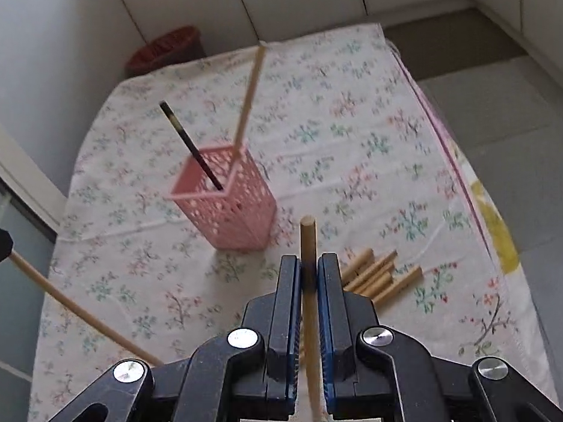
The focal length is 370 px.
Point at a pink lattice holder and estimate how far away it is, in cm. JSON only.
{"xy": [236, 219], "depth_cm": 36.5}
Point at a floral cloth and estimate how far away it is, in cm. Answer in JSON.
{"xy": [346, 142], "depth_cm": 48.2}
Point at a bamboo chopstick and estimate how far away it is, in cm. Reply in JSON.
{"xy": [19, 262], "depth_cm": 17.1}
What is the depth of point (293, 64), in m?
0.655
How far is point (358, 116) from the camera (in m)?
0.509
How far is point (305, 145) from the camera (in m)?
0.503
